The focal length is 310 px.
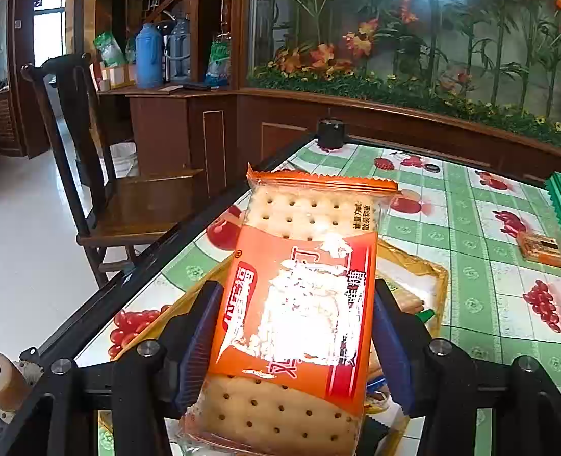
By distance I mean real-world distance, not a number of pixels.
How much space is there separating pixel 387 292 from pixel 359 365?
0.027m

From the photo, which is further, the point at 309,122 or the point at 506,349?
the point at 309,122

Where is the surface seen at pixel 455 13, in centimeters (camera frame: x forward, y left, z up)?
(93.2, -73.1, 88.7)

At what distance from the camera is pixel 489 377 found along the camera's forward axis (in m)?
0.062

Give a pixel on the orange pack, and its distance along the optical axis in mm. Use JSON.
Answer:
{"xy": [294, 318], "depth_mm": 102}

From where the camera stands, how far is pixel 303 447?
0.269ft

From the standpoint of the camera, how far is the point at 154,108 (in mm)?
1436

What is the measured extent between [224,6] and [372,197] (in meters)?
1.704

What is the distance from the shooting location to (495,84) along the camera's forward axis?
3.397 feet

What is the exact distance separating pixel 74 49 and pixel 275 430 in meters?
2.372

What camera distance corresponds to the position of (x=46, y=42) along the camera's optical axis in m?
2.791

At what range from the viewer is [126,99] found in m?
1.738

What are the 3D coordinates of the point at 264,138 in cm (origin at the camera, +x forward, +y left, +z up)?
(148.5, 7.8, 43.1)

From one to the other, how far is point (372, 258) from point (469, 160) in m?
1.366

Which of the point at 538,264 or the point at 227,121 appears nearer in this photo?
the point at 538,264

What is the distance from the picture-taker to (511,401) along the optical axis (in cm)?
5.2

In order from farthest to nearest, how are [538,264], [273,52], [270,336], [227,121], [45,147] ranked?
[45,147] → [227,121] → [273,52] → [538,264] → [270,336]

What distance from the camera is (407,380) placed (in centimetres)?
6.8
